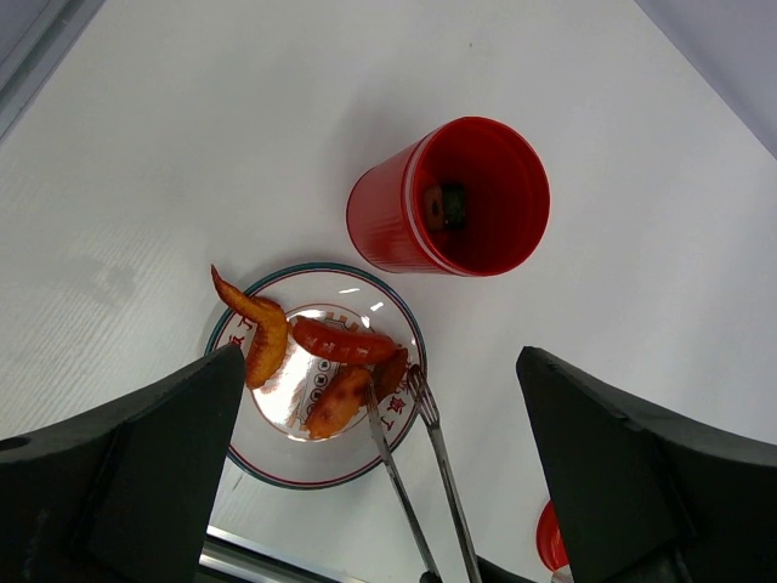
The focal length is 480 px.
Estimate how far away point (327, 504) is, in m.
0.444
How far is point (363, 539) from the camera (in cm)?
45.9
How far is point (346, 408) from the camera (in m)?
0.423
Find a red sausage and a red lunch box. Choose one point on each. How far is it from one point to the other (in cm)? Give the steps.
Red sausage: at (346, 344), depth ≈ 41.4 cm
Red lunch box: at (395, 213), depth ≈ 32.6 cm
Difference in the image plane ≈ 10.7 cm
Depth difference = 41.4 - 32.6 = 8.8 cm
Total distance = sqrt(difference in the image plane^2 + depth difference^2) = sqrt(10.7^2 + 8.8^2) = 13.9 cm
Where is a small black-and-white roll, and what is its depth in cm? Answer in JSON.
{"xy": [446, 204], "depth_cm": 42.0}
